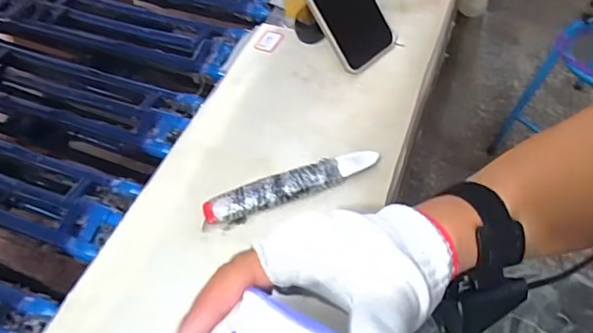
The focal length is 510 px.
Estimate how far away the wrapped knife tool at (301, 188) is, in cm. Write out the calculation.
Edge pixels: (202, 219), (375, 153)
Actual size across the line of sight ≈ 17.2 cm
Size in pixels = √((375 − 202)² + (219 − 153)²) = 185 px
Depth = focal length × actual size ÷ size in pixels = 510 × 17.2 ÷ 185 = 47.4 cm
